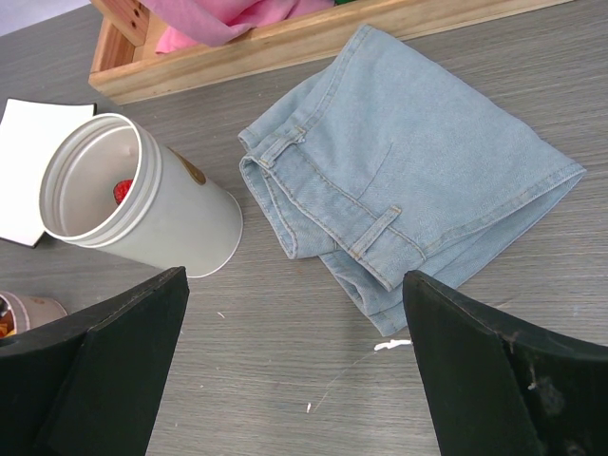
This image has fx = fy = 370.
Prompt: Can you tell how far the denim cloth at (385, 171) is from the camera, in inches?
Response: 13.6

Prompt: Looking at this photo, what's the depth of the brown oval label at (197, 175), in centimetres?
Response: 33.7

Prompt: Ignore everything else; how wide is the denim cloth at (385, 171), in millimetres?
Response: 218

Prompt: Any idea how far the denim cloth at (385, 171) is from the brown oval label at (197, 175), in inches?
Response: 6.8

